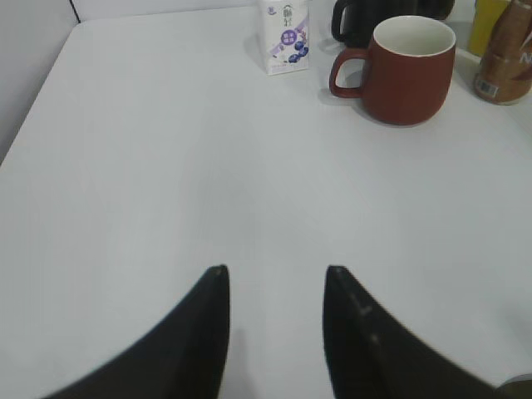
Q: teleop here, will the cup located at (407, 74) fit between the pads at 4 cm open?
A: No
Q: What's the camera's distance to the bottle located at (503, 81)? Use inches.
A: 16.7 in
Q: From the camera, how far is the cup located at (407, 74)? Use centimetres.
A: 38.8 cm
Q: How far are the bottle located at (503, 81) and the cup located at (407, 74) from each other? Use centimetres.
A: 11.5 cm
